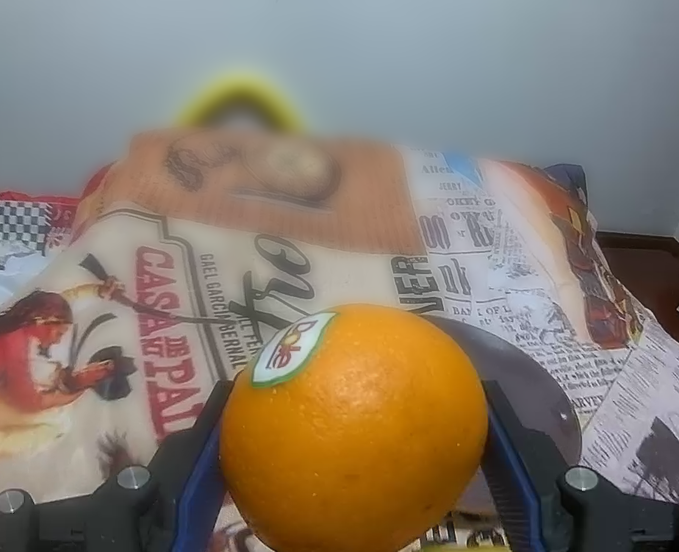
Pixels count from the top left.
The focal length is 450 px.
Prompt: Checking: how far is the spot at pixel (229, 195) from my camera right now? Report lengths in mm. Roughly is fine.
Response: around 472 mm

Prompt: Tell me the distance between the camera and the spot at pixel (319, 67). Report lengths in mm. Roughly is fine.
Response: around 1183 mm

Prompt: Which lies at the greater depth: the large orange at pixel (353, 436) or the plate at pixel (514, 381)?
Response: the plate

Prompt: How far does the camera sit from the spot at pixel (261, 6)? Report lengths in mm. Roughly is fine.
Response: around 1044 mm

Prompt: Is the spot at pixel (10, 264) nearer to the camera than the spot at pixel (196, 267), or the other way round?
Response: the spot at pixel (196, 267)

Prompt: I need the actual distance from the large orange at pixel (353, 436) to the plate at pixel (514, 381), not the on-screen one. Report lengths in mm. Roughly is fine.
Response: around 300 mm

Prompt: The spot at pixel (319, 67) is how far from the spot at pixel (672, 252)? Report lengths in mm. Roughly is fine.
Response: around 1936 mm

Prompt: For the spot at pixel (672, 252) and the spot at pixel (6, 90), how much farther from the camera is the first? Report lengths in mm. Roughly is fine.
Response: around 848 mm

